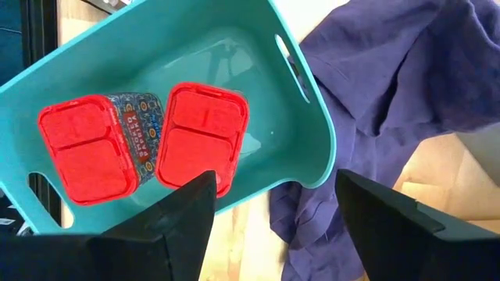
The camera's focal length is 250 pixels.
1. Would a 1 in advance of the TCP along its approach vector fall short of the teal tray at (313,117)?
yes
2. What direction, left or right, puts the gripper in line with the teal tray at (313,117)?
right
